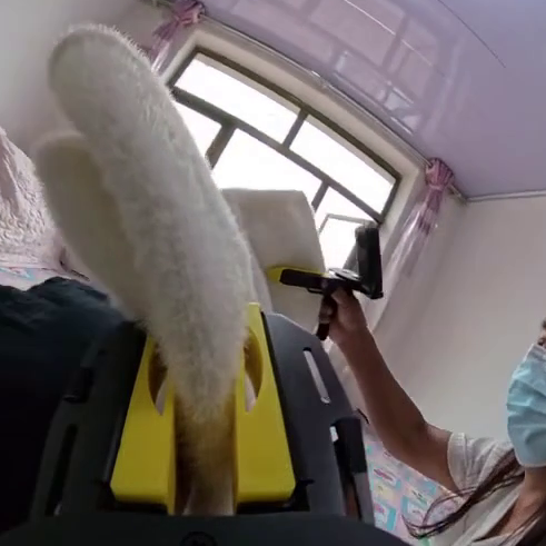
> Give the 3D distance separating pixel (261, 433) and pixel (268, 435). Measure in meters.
0.002 m.
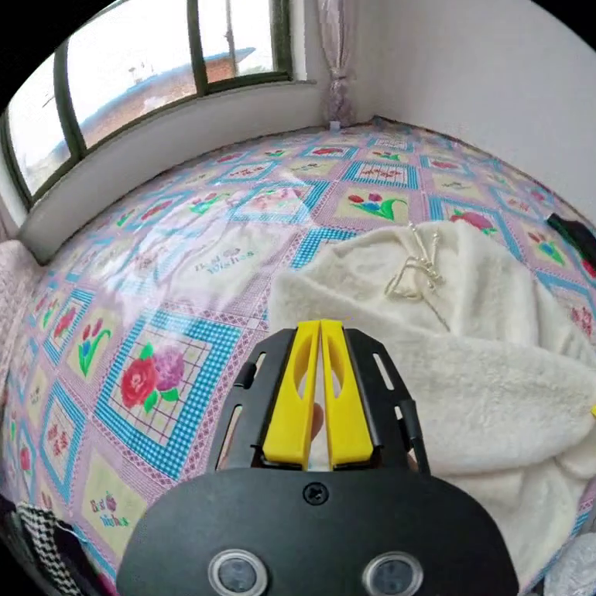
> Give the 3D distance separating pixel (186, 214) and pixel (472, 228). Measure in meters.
0.841 m.
